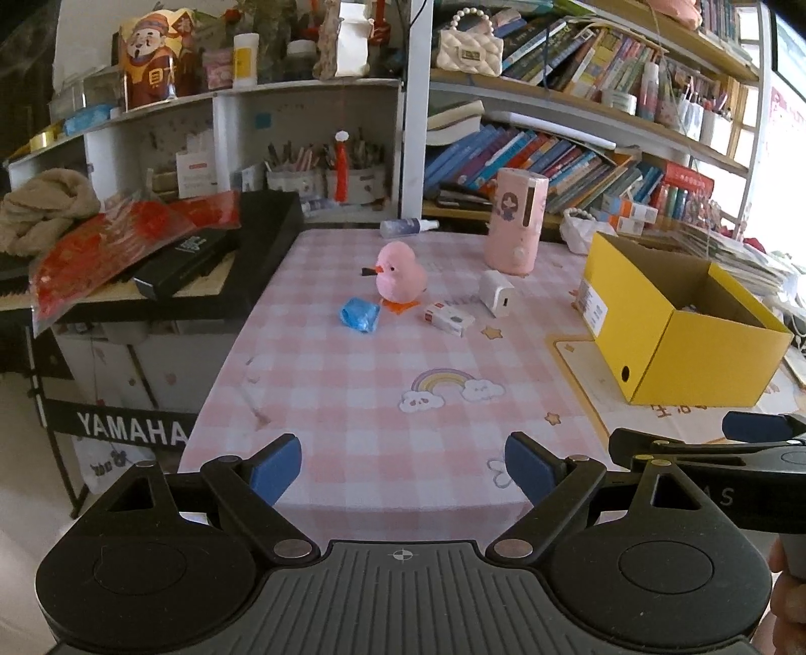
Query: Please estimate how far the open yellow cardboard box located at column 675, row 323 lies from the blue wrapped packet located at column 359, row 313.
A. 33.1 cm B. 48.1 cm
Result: A.
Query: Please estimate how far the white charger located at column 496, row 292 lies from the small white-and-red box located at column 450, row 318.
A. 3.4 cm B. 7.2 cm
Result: B.
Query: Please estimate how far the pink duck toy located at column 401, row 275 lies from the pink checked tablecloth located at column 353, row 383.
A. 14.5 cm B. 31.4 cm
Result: A.
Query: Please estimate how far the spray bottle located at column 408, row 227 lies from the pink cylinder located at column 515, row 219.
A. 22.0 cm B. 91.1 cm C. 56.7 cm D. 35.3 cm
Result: A.
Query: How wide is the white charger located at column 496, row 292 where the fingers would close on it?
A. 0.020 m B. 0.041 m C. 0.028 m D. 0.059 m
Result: D.
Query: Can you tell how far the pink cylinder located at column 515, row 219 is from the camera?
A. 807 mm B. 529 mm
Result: B.
